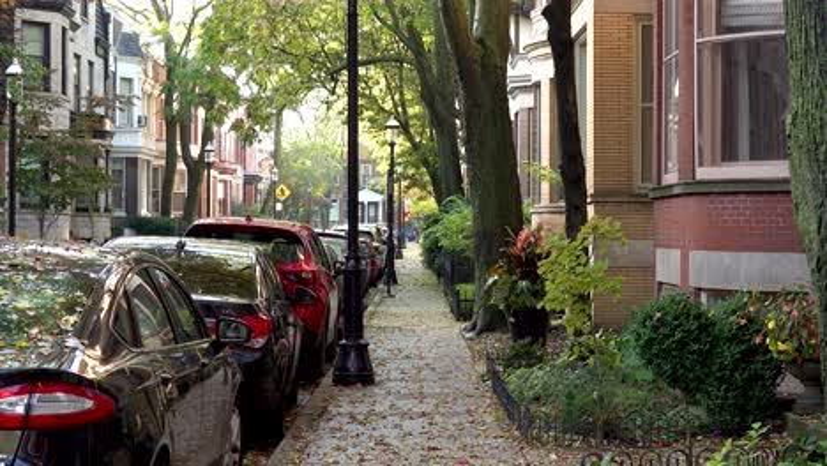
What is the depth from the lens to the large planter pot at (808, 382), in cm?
897.7
